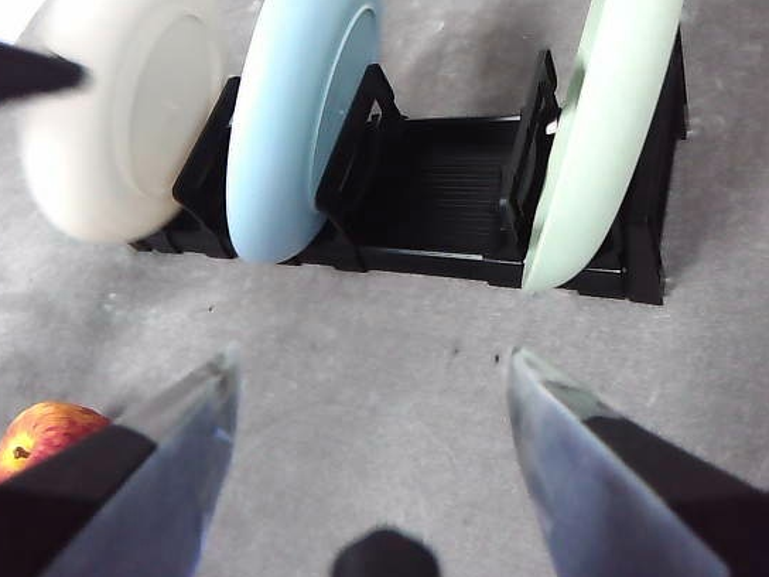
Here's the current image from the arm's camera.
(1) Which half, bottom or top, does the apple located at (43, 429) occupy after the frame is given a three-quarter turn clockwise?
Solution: bottom
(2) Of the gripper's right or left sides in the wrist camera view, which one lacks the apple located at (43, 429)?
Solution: right
